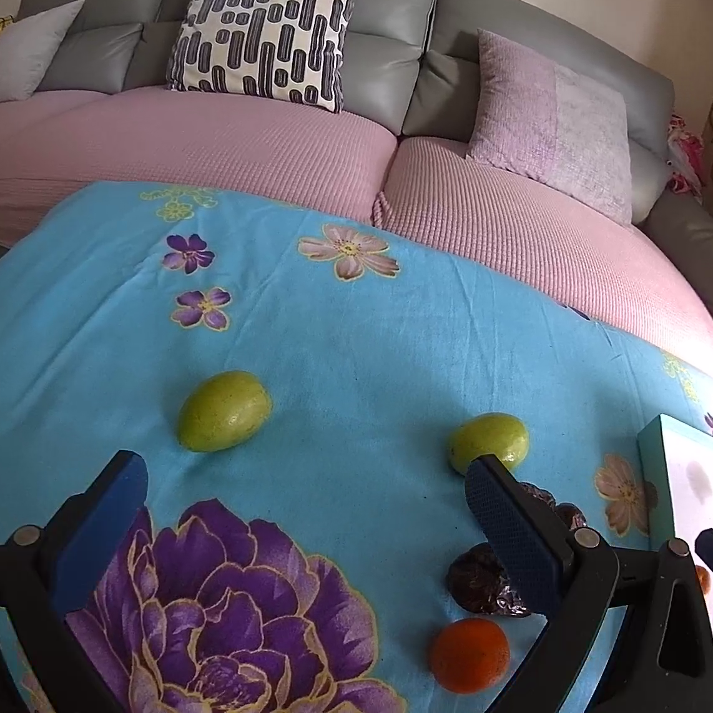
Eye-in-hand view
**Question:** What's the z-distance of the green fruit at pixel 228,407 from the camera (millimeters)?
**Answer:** About 181 mm.

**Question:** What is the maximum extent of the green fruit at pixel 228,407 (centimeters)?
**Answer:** About 5.1 cm.

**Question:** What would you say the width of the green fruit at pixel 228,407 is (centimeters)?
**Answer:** About 3.5 cm.

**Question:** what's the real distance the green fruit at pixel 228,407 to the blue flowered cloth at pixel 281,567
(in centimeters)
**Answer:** About 8.1 cm.

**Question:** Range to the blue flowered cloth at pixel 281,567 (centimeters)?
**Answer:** About 15.2 cm.

